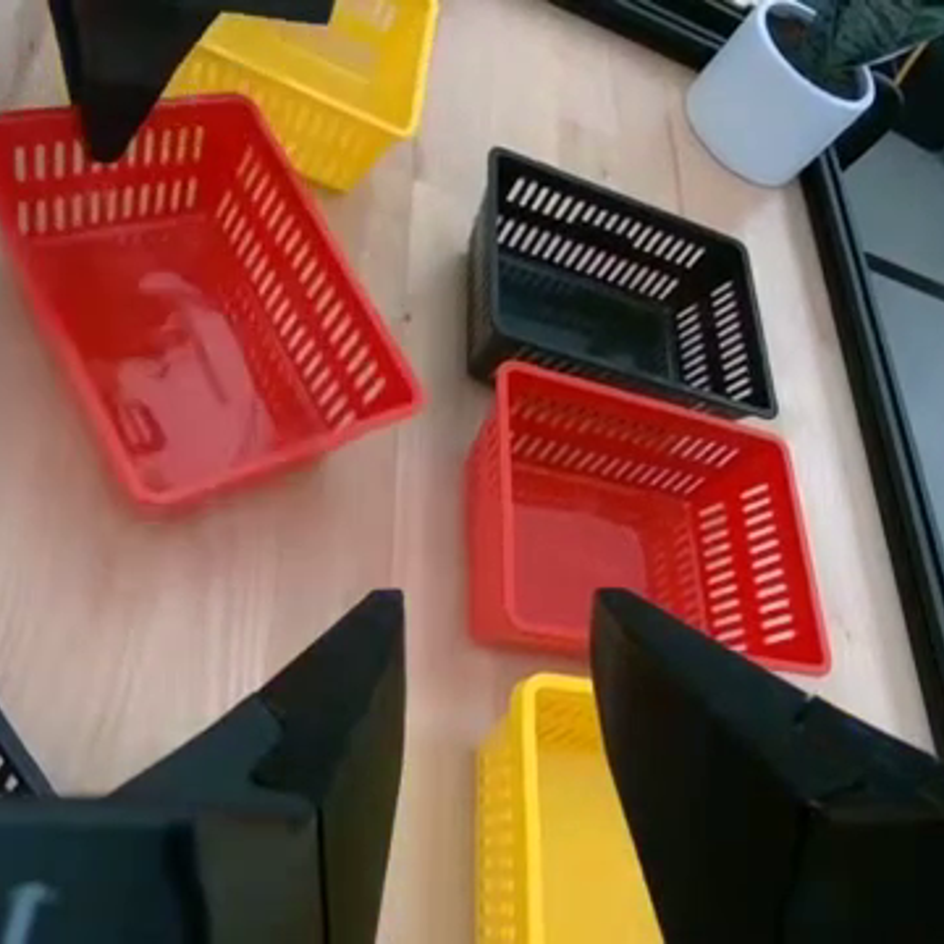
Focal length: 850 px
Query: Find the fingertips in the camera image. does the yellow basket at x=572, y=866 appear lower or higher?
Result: Lower.
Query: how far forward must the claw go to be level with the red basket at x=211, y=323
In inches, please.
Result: Approximately 10.0 inches.
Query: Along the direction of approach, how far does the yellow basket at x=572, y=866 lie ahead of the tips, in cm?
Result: Approximately 15.0 centimetres.
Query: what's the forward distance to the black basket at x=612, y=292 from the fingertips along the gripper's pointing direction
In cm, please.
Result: Approximately 37.6 centimetres.
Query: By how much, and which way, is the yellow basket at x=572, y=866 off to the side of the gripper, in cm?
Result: Right: 4.9 centimetres.
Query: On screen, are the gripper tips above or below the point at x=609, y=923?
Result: Above.
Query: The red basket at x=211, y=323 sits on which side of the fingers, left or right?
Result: Left.
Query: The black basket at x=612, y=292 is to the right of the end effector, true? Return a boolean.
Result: True
